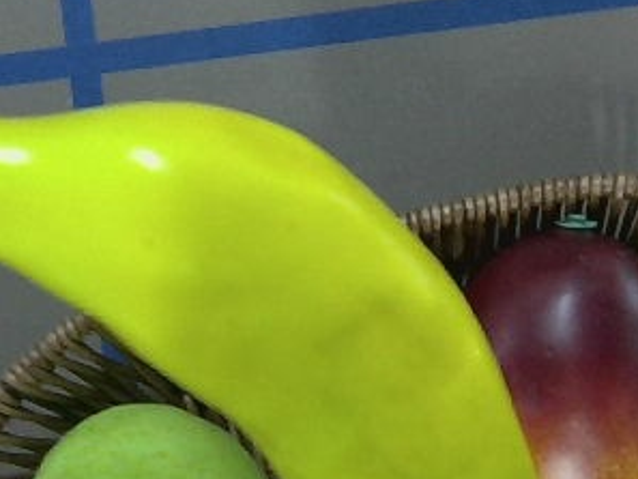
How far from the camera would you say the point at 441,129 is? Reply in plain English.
The depth is 30.9cm.
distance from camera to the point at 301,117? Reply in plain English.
Approximately 31.2cm.
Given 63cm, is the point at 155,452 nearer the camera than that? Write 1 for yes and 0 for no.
1
